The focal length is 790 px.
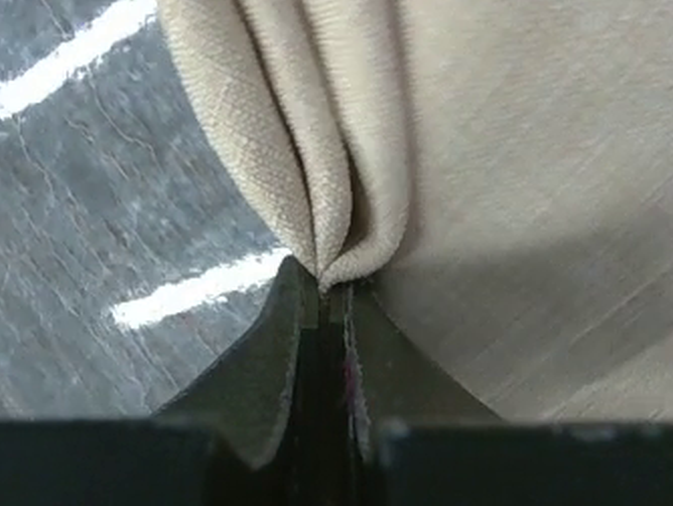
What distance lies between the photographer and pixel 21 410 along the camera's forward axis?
0.247 metres

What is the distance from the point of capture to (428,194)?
0.134 metres

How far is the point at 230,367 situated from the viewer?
95mm

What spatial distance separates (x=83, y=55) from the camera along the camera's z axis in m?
0.170

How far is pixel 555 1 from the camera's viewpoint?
11.5 cm

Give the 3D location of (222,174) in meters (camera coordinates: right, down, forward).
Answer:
(-0.024, -0.017, 0.165)

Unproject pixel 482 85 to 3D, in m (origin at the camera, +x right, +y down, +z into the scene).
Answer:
(0.023, -0.027, 0.124)

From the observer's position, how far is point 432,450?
1.35 inches

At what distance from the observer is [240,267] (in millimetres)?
174

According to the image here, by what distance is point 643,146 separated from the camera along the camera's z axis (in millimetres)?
118

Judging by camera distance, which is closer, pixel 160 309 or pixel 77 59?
pixel 77 59

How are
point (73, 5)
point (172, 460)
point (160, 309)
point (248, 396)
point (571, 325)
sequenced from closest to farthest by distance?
point (172, 460), point (248, 396), point (571, 325), point (73, 5), point (160, 309)

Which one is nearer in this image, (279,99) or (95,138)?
(279,99)

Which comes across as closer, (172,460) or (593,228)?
(172,460)

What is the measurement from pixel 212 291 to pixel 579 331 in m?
0.083

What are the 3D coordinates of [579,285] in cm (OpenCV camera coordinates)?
(4.1, 0.5, 13.3)

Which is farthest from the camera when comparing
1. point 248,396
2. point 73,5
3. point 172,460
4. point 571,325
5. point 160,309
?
point 160,309

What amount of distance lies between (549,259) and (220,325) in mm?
83

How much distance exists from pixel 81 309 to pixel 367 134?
0.116m

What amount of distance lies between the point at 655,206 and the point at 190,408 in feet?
0.255

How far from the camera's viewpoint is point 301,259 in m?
0.136

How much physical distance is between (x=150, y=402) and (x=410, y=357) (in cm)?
13.0

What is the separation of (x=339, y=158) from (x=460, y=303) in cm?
3.7
